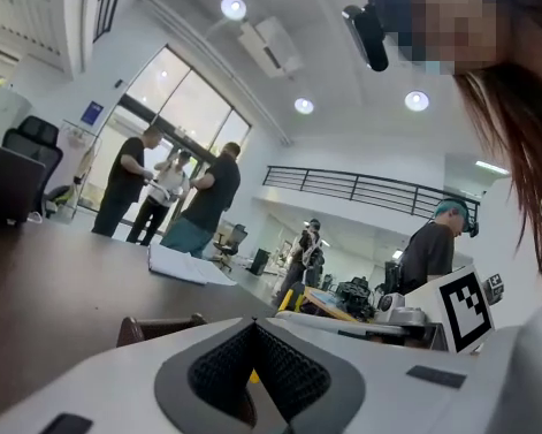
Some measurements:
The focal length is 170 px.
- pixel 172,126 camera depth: 358cm
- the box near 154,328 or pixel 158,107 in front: The box near 154,328
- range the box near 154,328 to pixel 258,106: 578cm
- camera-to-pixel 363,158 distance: 447cm
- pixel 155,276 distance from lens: 44cm
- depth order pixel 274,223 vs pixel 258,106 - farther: Pixel 274,223
